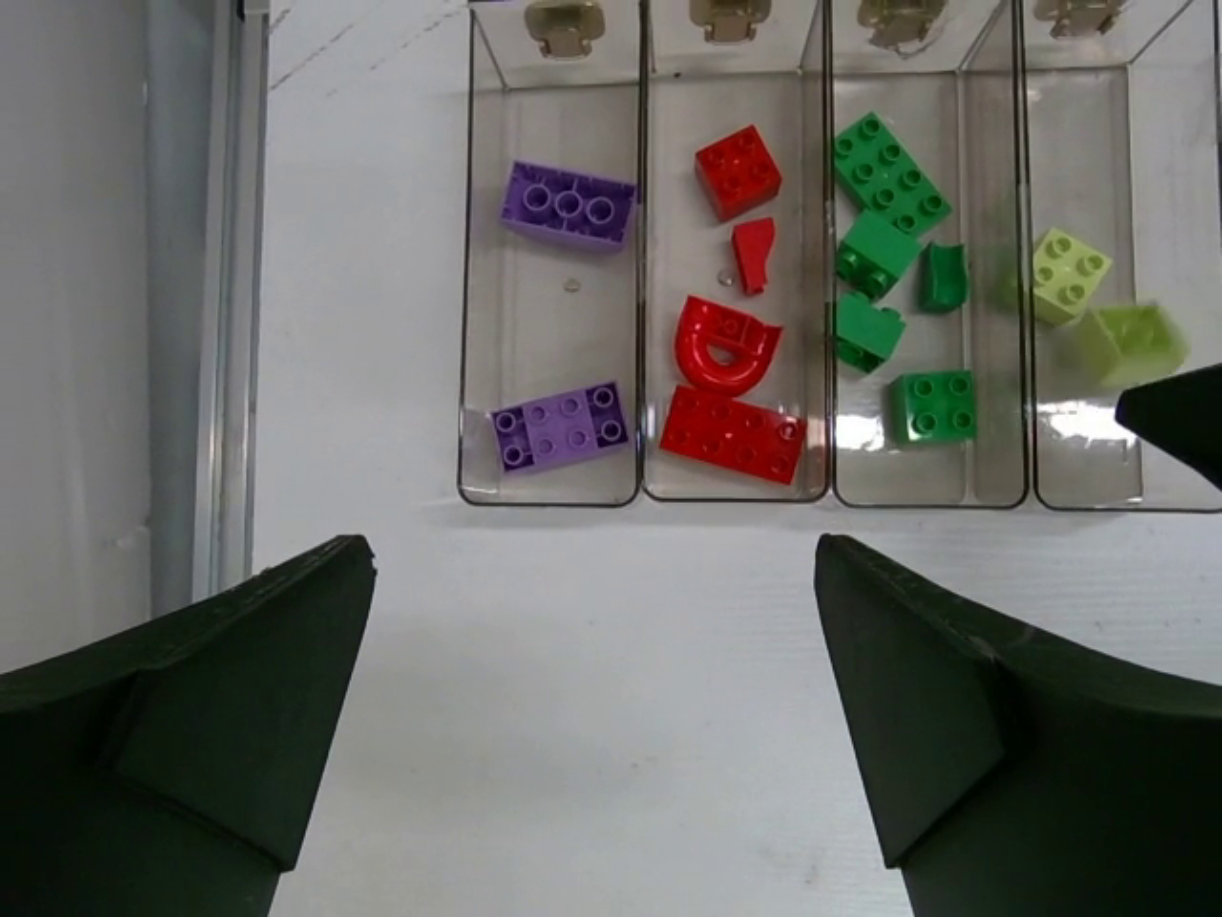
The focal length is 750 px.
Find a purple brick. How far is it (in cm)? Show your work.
Location: (554, 205)
Edges: (560, 243), (576, 172)
Apparent size = √((576 − 560)² + (243 − 172)²) = 73 px
Actual size ≈ 3.5 cm
Distance from the camera = focal length × actual size / apparent size = 750 × 3.5 / 73 = 36.0 cm
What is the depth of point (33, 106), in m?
0.385
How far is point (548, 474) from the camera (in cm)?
37.5
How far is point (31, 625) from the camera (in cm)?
36.1
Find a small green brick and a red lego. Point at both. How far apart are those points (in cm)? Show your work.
Small green brick: at (881, 176), depth ≈ 36.0 cm
Red lego: at (711, 428), depth ≈ 34.8 cm
Offset in the image plane ≈ 14.9 cm
Depth offset = 36.0 − 34.8 = 1.2 cm
Total distance = √(offset in the image plane² + depth offset²) = √(14.9² + 1.2²) = 14.9 cm
